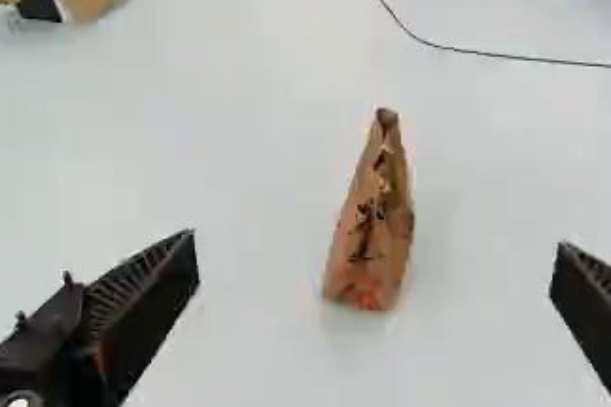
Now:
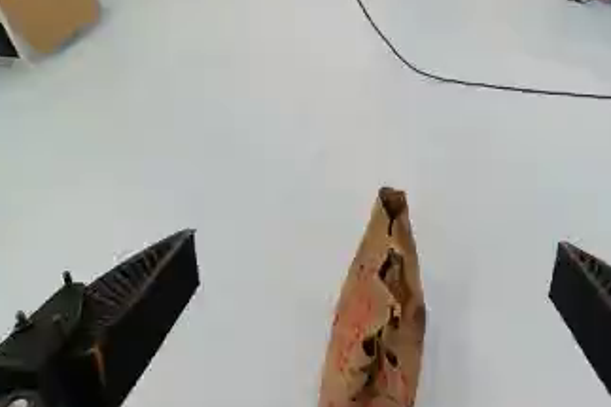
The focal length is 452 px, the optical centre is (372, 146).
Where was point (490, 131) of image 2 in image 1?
[480, 89]
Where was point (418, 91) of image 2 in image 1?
[418, 57]
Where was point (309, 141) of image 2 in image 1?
[319, 94]
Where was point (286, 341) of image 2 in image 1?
[297, 241]
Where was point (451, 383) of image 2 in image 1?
[433, 274]
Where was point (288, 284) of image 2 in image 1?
[299, 201]
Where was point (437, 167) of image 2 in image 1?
[431, 117]
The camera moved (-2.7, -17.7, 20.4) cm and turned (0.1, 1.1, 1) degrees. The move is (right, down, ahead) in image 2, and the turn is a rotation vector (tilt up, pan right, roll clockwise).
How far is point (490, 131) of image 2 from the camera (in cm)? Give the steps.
In image 1: (480, 89)
Lens distortion: small
Without the rotation = (480, 89) rotated by (-0.1, -1.1, -1) degrees = (470, 88)
Shift in y = 88 − 131 = -43 px
Pixels from centre = 88 − 146 = -58 px
Depth = (focal length × move down − pixels from centre × move ahead) ÷ shift = (452 × (-17.7) − (-58) × 20.4) ÷ (-43) = (-8000.4 − (-1183.2)) ÷ (-43) = -6817.2 ÷ (-43) = 158.5 cm
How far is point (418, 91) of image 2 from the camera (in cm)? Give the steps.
In image 1: (418, 57)
Lens distortion: small
Without the rotation = (418, 57) rotated by (-0.1, -1.1, -1) degrees = (408, 57)
Shift in y = 57 − 91 = -34 px
Pixels from centre = 57 − 146 = -89 px
Depth = (focal length × move down − pixels from centre × move ahead) ÷ shift = (452 × (-17.7) − (-89) × 20.4) ÷ (-34) = (-8000.4 − (-1815.6)) ÷ (-34) = -6184.8 ÷ (-34) = 181.9 cm
